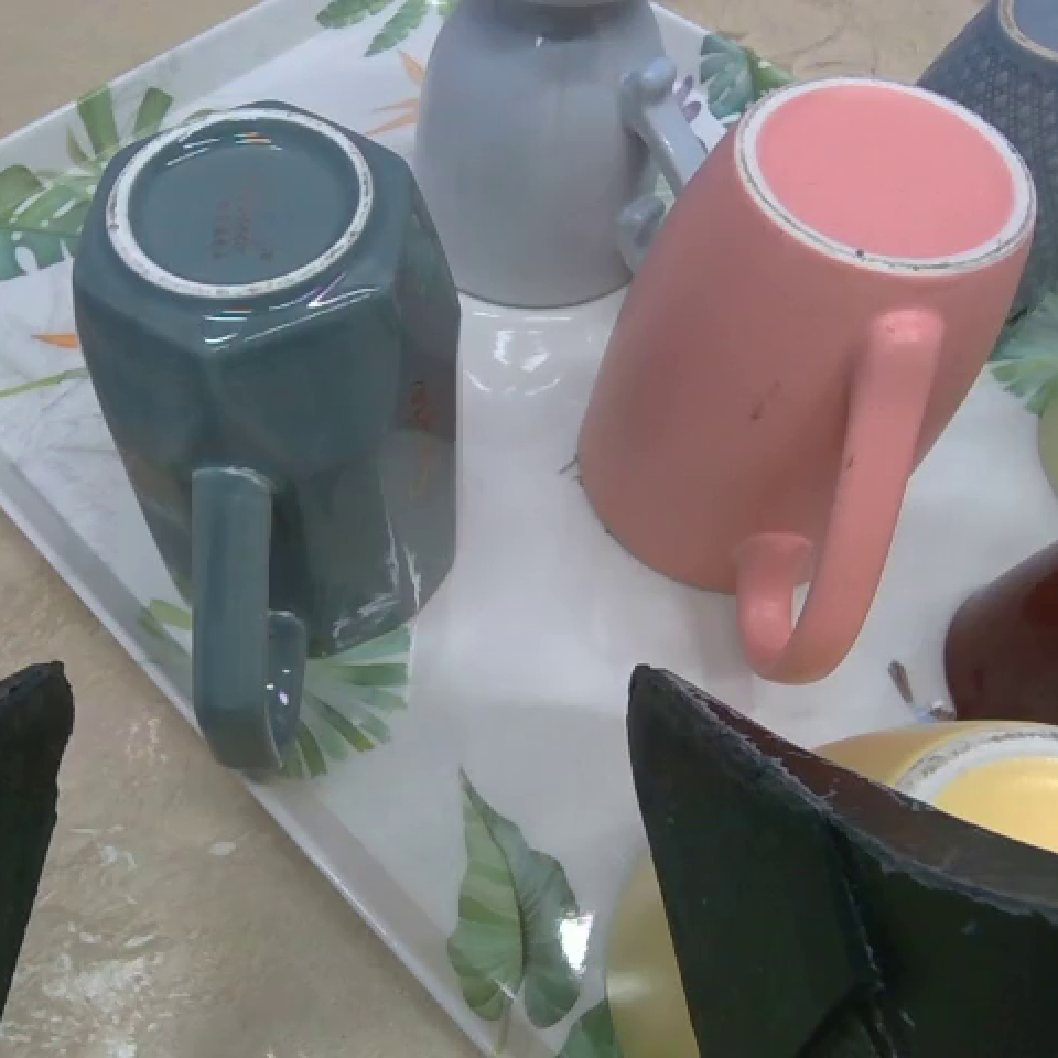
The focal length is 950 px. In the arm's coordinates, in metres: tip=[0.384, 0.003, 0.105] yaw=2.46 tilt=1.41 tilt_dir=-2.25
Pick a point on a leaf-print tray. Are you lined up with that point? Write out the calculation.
Leaf-print tray: pixel (450, 799)
Going straight down, the gripper lands at: (370, 842)
Gap right in the picture ≈ 0.019 m
Gap up in the picture ≈ 0.010 m
Picture right, in the arm's axes = (cos(yaw), sin(yaw)) = (cos(2.46), sin(2.46)) = (-0.777, 0.630)
Picture up, in the arm's axes = (-sin(yaw), cos(yaw)) = (-0.630, -0.777)
Move = gap right × picture right + gap up × picture up = 0.019 × (-0.777, 0.630) + 0.010 × (-0.630, -0.777) = (-0.021, 0.004) m
New position = tip + move = (0.384, 0.003) + (-0.021, 0.004) = (0.363, 0.007) m
Distance to move = √((-0.021)² + 0.004²) = 0.021 m
Lined up (within 0.02 m)? 0.021 ≥ 0.02, so no
